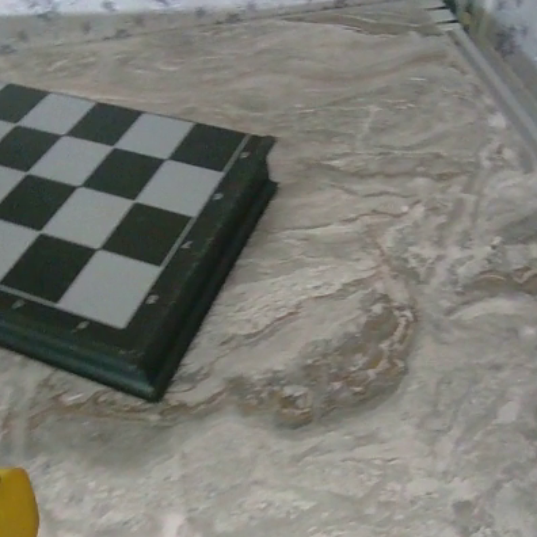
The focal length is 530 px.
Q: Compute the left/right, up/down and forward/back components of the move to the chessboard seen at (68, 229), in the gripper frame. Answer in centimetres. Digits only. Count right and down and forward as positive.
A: -13, 3, 22
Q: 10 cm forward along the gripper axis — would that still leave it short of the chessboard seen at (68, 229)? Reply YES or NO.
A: YES.
